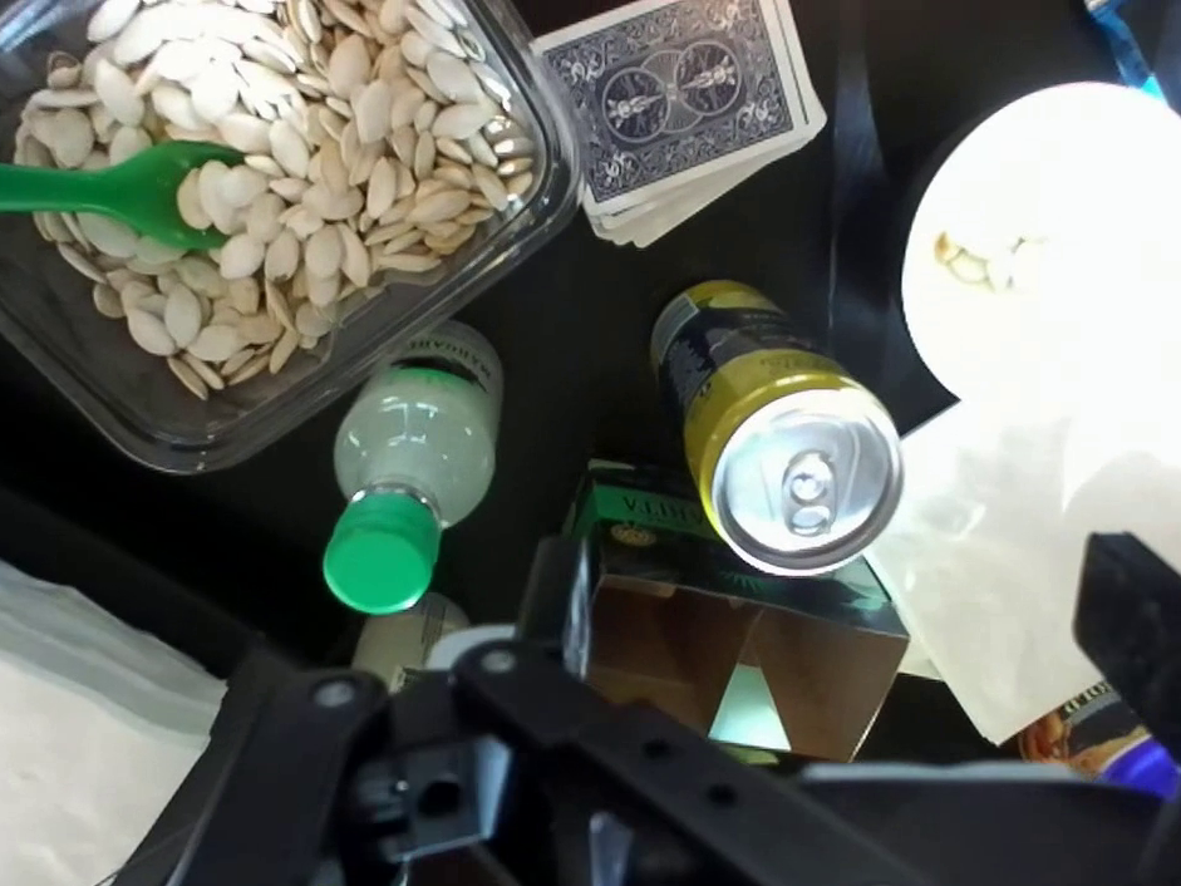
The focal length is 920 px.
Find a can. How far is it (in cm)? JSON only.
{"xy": [780, 419], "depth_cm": 24.3}
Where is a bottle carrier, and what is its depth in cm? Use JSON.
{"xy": [659, 641], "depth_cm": 31.5}
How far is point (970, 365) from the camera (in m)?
0.35
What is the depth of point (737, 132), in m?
0.34
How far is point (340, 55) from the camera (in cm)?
27.7
